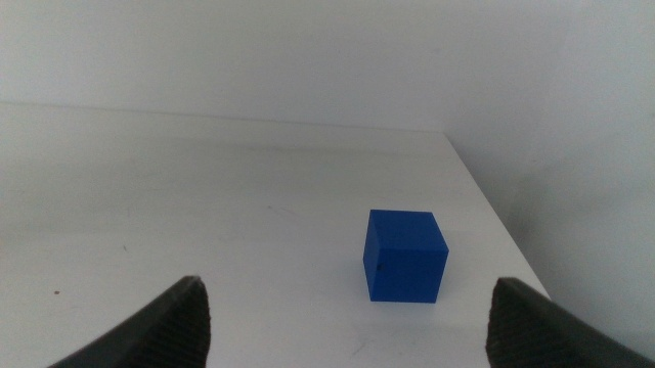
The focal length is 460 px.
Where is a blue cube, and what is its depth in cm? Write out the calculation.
Position in the image: (405, 255)
Opposite edges: (404, 301), (408, 210)
Size in pixels = √((408 − 404)² + (301 − 210)²) = 91 px
Physical size ≈ 6.9 cm
Distance from the camera = focal length × physical size / size in pixels = 460 × 6.9 / 91 = 34.9 cm
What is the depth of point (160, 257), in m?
0.37
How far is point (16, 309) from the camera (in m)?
0.31
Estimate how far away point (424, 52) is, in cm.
59.7
